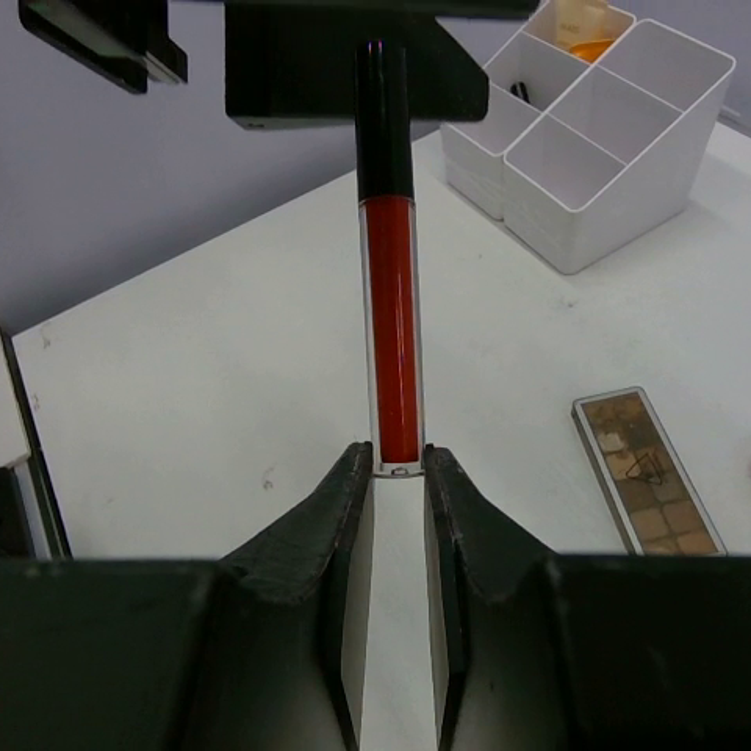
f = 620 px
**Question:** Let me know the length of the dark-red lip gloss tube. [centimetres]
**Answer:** 10.3 cm

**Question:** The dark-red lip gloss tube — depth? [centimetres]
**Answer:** 14.4 cm

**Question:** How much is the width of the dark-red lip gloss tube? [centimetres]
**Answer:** 1.2 cm

